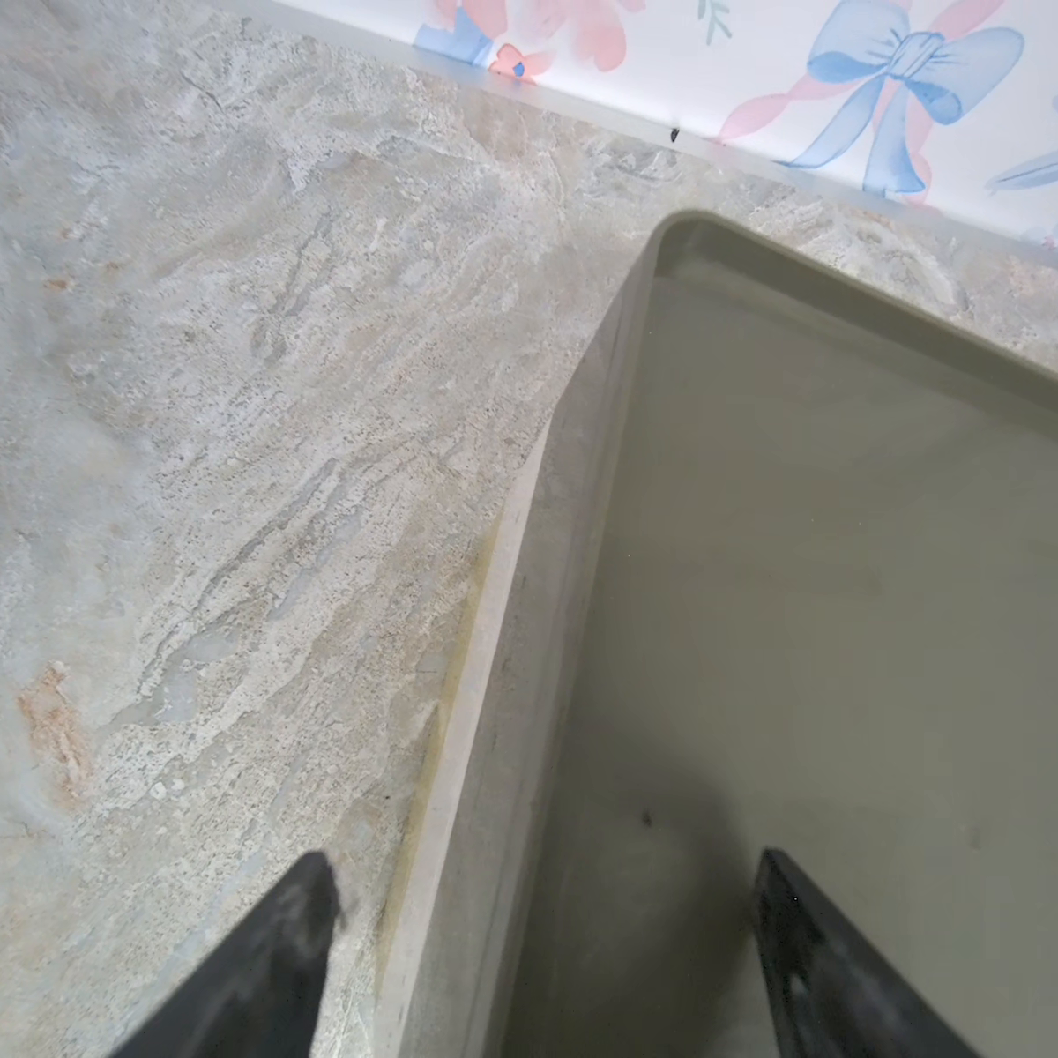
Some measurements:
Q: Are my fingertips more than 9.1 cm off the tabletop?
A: yes
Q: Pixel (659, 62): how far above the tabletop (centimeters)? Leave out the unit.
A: 2.0
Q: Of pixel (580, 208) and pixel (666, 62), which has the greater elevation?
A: pixel (666, 62)
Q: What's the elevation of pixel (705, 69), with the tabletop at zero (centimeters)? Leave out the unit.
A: 2.6
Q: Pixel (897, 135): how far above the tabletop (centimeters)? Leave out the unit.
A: 2.6
